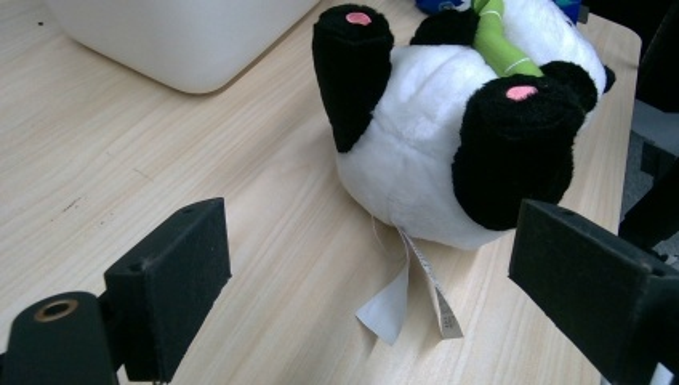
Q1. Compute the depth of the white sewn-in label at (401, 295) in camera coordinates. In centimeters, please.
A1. 22.5 centimeters

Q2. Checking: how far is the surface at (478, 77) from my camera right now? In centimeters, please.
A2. 18.6 centimeters

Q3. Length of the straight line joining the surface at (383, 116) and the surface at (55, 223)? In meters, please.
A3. 0.217 meters

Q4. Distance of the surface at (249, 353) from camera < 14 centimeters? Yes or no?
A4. No

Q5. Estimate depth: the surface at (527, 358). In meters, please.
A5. 0.214 meters

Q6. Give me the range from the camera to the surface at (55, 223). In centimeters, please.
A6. 22.1 centimeters

